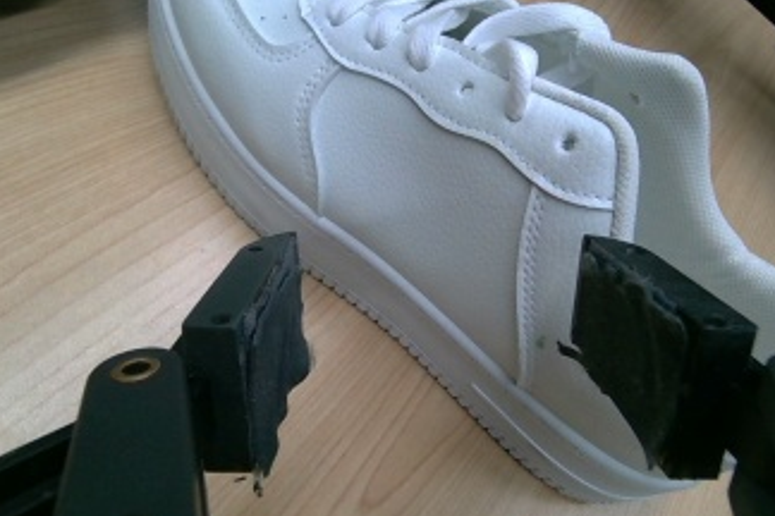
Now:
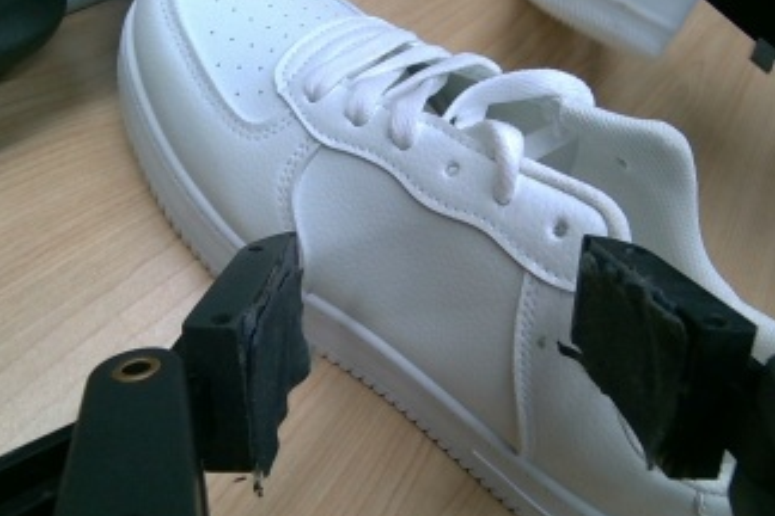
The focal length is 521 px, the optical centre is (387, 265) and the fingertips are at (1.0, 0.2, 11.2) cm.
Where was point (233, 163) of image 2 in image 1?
[254, 84]
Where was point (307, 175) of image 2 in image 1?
[326, 96]
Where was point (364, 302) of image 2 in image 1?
[374, 224]
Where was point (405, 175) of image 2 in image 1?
[421, 96]
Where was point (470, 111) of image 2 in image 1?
[487, 41]
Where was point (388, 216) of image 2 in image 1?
[402, 136]
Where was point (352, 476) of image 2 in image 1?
[353, 403]
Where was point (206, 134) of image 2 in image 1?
[230, 56]
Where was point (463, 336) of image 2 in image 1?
[468, 257]
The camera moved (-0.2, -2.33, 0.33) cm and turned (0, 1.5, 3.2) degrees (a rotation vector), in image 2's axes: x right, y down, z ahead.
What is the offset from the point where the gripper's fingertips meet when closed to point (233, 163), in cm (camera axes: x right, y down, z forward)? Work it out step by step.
In image 1: (254, 84)
Lens distortion: small
Corrected for the turn = (254, 84) rotated by (0, -1.5, -3.2) degrees = (229, 91)
Shift in y = 91 - 163 = -72 px
Pixels from centre = 91 - 265 = -174 px
Depth = (focal length * move down - pixels from centre * move ahead) / shift = (521 * (-2.33) - (-174) * 0.33) / (-72) = (-1213.93 - (-57.42)) / (-72) = -1156.51 / (-72) = 16.1 cm
Right of the camera = (x - centre x) * depth / focal length = (233 - 387) * 16.1 / 521 = -4.8 cm
Down from the camera = (y - centre y) * depth / focal length = (163 - 265) * 16.1 / 521 = -3.2 cm
Offset = (right, down, depth) - fingertips = (-4.8, -3.2, 16.1) - (1.0, 0.2, 11.2) = (-5.8, -3.4, 4.9) cm
Between the fingers? no
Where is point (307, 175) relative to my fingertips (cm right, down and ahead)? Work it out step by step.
In image 1: (326, 96)
Lens distortion: small
Corrected for the turn = (326, 96) rotated by (0, -1.5, -3.2) degrees = (303, 99)
Shift in y = 99 - 175 = -76 px
Pixels from centre = 99 - 265 = -166 px
Depth = (focal length * move down - pixels from centre * move ahead) / shift = (521 * (-2.33) - (-166) * 0.33) / (-76) = (-1213.93 - (-54.78)) / (-76) = -1159.15 / (-76) = 15.3 cm
Right of the camera = (x - centre x) * depth / focal length = (307 - 387) * 15.3 / 521 = -2.3 cm
Down from the camera = (y - centre y) * depth / focal length = (175 - 265) * 15.3 / 521 = -2.6 cm
Offset = (right, down, depth) - fingertips = (-2.3, -2.6, 15.3) - (1.0, 0.2, 11.2) = (-3.3, -2.8, 4.1) cm
Between the fingers? no
